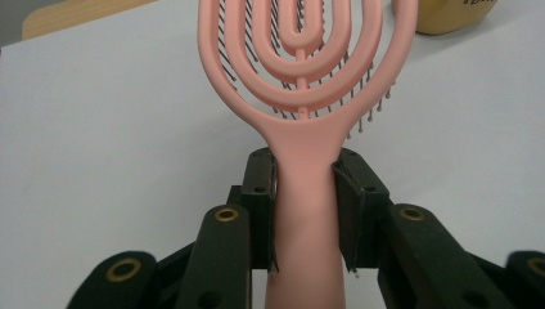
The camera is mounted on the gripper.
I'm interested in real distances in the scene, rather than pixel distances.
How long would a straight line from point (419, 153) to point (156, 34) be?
I'd say 251 mm.
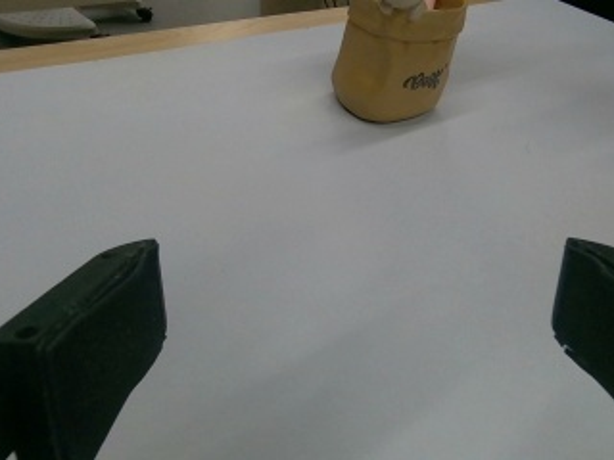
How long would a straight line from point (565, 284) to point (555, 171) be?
I'd say 238 mm.
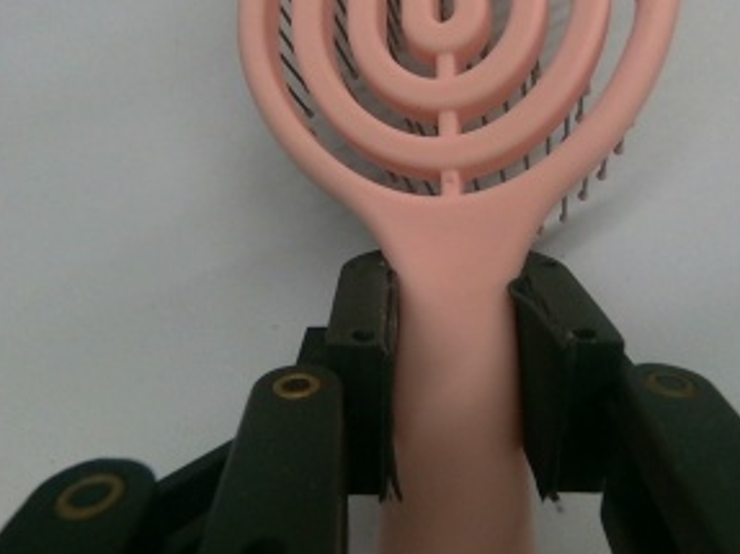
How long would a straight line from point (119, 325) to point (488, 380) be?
I'd say 83 mm.
